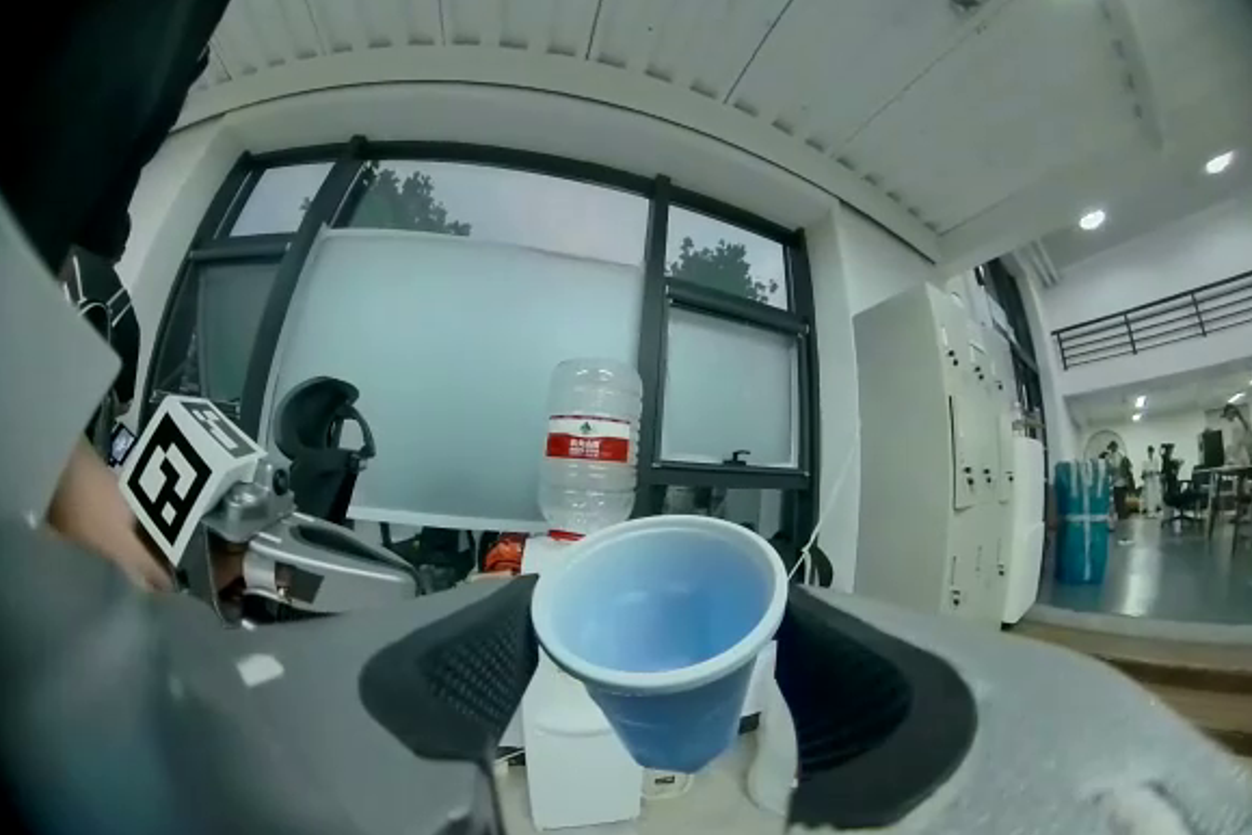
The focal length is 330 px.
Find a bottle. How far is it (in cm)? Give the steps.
Pixel: (595, 396)
Endpoints: (546, 447), (635, 453)
Apparent span = √((635 - 546)² + (453 - 447)²) = 89 px
Real span ≈ 20.1 cm
Distance = focal length · real span / apparent span = 330 · 20.1 / 89 = 74.5 cm
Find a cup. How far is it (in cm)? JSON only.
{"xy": [658, 611], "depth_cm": 10.5}
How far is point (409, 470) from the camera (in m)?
1.042
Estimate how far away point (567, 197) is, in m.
1.336
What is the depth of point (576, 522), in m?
0.701
